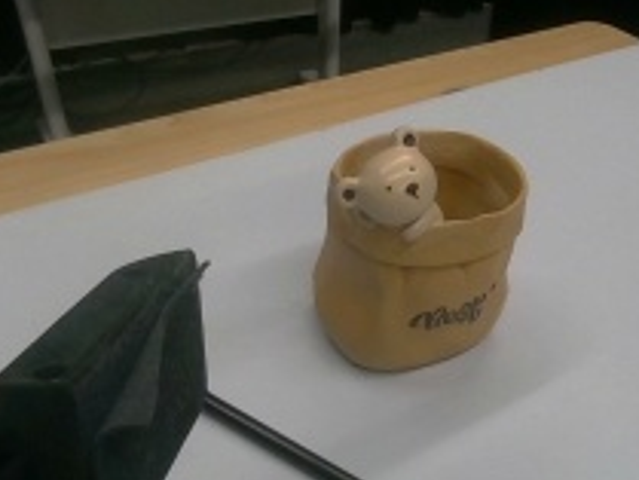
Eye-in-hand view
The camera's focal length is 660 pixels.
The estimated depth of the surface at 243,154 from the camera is 41.1 centimetres.
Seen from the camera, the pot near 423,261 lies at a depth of 23.9 centimetres.
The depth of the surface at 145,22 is 163.7 centimetres.
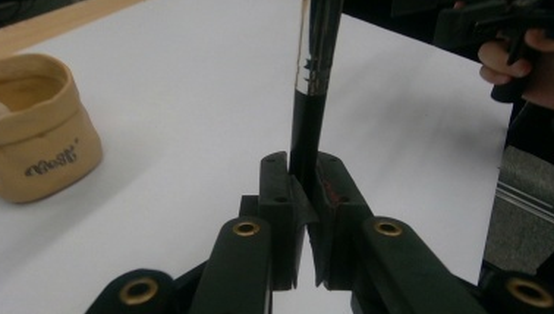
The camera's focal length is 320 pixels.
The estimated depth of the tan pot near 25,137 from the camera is 19.2 centimetres.
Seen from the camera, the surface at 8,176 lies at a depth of 20.1 centimetres.
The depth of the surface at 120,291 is 5.6 centimetres.
